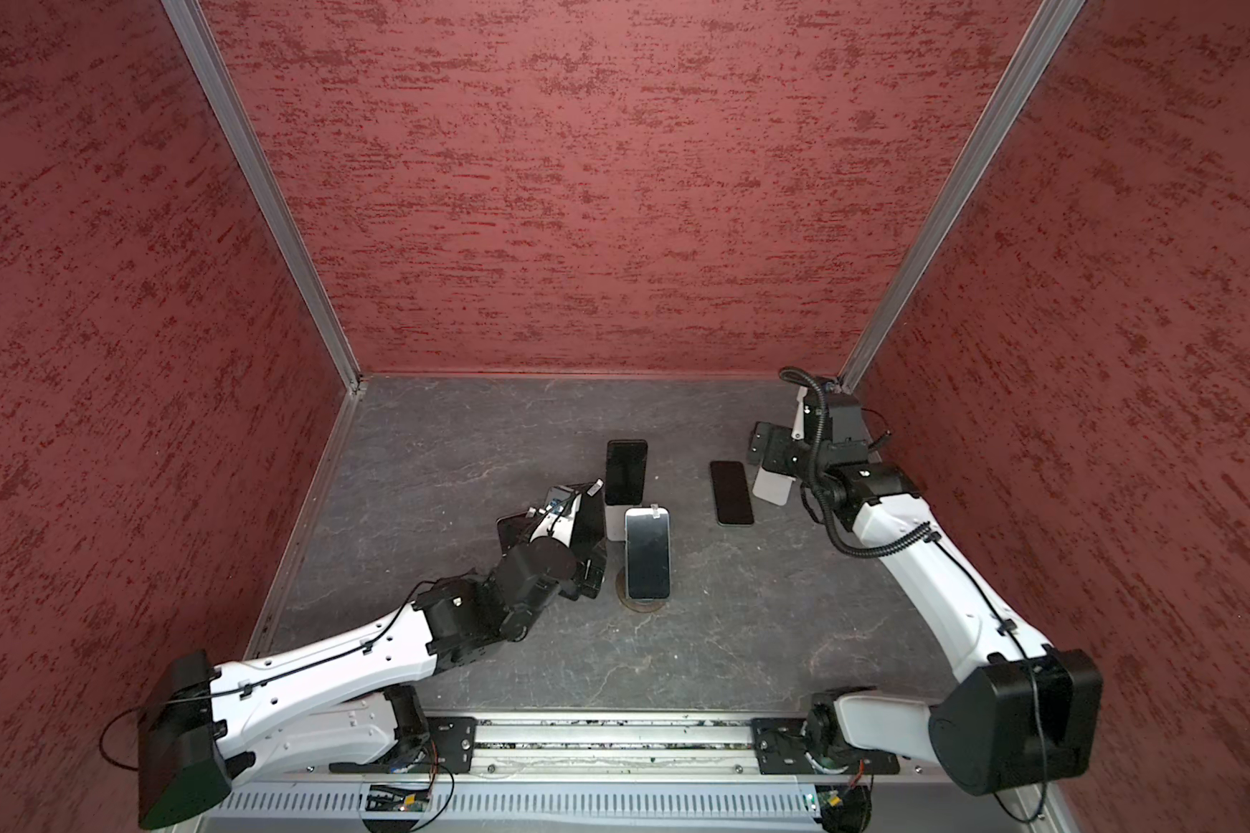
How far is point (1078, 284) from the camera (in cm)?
70.0
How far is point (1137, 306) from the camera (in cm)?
62.9
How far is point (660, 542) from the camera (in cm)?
85.2
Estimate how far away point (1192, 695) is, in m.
0.572
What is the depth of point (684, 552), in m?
0.958
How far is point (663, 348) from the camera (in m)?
1.193
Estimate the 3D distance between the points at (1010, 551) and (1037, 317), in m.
0.358
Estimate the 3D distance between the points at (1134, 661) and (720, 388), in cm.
78.0
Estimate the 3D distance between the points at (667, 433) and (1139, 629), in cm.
73.9
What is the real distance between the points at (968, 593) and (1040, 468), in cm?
45.1
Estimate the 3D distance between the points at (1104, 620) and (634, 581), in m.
0.614
